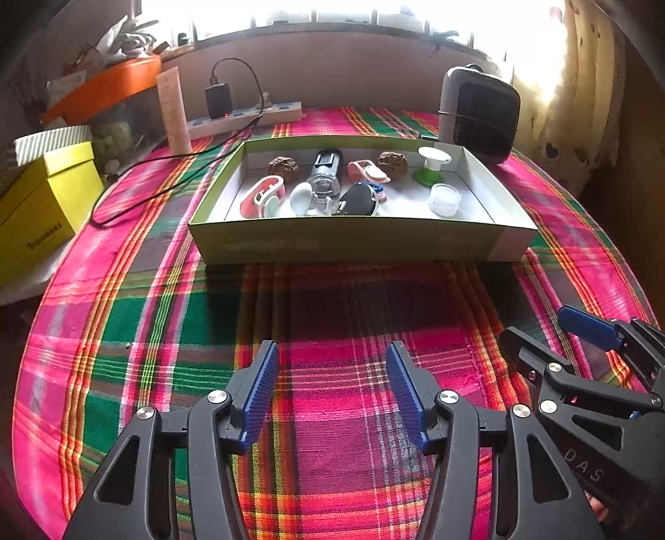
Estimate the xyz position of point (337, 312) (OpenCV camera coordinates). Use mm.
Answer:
(3, 17, 141)

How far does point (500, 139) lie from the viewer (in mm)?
253

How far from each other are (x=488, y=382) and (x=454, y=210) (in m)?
0.144

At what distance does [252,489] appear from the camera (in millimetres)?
81

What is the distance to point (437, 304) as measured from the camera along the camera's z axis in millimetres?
144

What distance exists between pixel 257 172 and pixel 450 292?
8.56 inches

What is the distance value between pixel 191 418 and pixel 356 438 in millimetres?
71

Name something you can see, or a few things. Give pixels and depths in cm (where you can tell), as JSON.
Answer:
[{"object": "power strip", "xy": [246, 119], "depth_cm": 36.0}, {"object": "shallow cardboard box", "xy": [362, 244], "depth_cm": 15.3}, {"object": "black pouch", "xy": [358, 200], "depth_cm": 16.4}, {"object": "worktop", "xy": [333, 325], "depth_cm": 13.6}, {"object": "small clear jar", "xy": [445, 200]}, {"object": "black cap", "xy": [327, 171], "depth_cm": 20.0}]

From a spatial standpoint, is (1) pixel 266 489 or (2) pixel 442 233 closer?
(1) pixel 266 489

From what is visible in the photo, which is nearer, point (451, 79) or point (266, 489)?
point (266, 489)

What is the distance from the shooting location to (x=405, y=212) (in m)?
0.199

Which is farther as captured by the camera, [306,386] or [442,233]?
[442,233]

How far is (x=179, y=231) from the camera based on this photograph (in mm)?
191

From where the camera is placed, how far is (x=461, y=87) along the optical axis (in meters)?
0.217

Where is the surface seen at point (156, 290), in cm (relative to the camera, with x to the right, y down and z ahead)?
(-12.4, 0.6, 15.0)

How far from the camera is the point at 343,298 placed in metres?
0.147

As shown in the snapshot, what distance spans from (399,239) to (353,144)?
0.474 ft

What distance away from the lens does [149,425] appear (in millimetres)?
54
